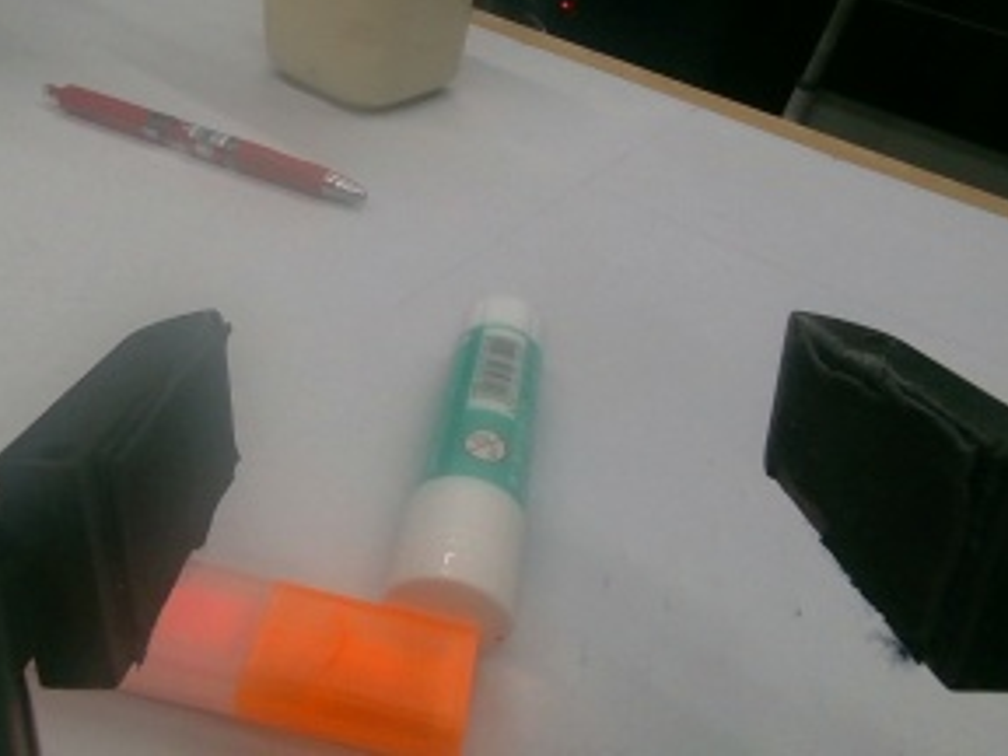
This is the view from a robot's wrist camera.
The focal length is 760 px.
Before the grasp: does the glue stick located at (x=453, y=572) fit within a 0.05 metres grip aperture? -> Yes.
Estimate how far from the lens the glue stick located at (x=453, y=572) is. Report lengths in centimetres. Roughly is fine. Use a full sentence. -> From the lens, the glue stick located at (x=453, y=572) is about 14 centimetres away.
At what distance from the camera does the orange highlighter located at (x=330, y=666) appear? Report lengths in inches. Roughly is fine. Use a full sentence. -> The orange highlighter located at (x=330, y=666) sits 5 inches from the camera.
